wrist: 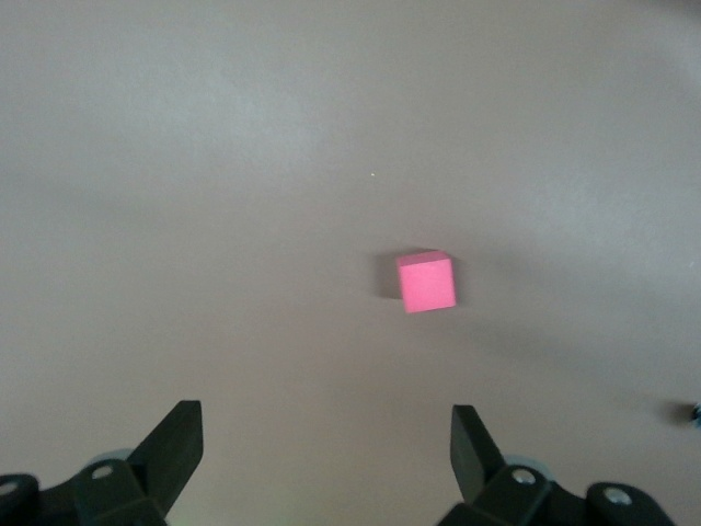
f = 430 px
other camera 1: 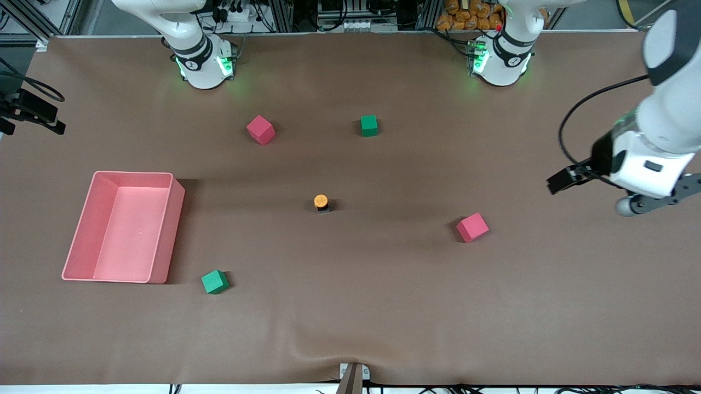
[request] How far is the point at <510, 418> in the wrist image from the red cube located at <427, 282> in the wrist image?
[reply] Around 26.2 cm
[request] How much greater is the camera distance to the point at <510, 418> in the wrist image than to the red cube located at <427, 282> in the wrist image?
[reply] Around 9.9 cm
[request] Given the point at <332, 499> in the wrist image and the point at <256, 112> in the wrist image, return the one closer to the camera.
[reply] The point at <256, 112> in the wrist image
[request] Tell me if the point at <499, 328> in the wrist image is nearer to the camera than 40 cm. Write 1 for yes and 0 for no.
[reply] 0
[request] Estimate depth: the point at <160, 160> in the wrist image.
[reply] Around 54.9 cm
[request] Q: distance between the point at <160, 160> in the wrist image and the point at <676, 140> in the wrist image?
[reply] Around 65.3 cm
